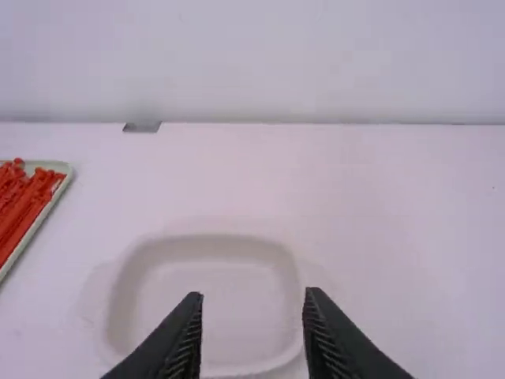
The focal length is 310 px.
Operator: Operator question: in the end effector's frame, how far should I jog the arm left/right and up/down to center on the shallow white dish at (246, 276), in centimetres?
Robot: 0.9 cm to the left and 16.0 cm down
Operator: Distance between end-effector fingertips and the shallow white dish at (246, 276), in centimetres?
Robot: 25.5 cm
